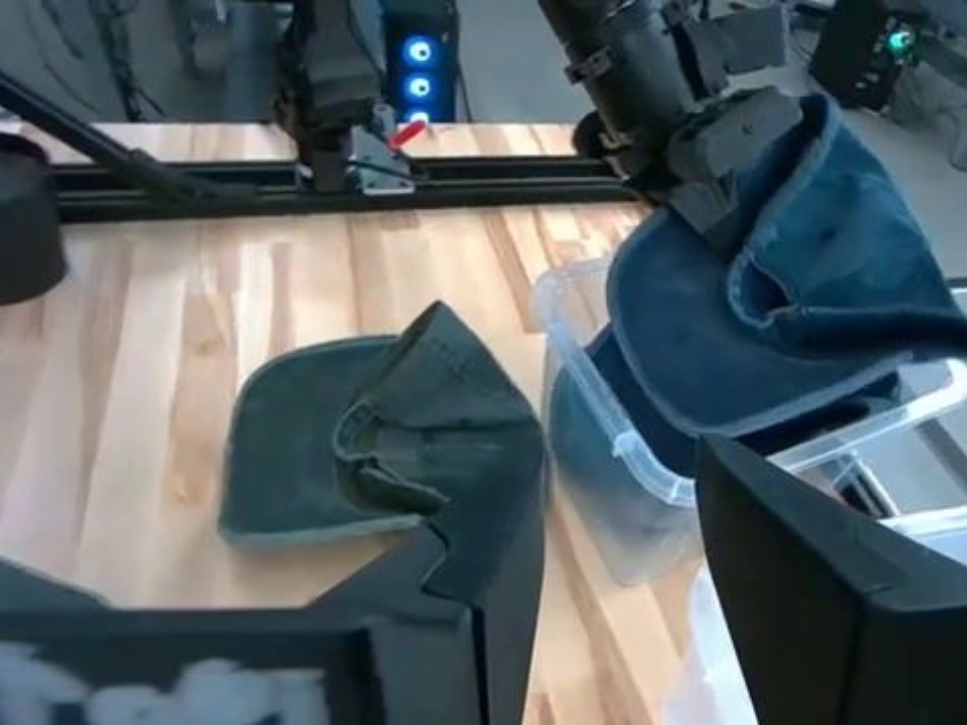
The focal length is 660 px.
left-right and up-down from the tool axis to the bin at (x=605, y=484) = 1.3 centimetres right, then 19.1 centimetres down
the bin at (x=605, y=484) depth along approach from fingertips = 31.0 centimetres
